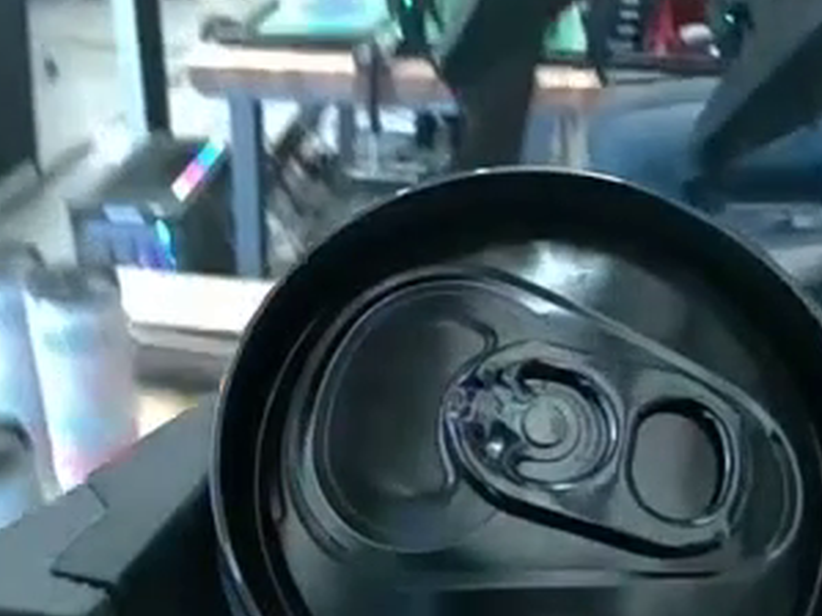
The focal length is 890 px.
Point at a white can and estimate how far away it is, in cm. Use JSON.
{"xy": [83, 345], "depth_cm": 53.2}
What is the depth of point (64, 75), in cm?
426.1
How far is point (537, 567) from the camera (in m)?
0.07
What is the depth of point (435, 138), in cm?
294.9
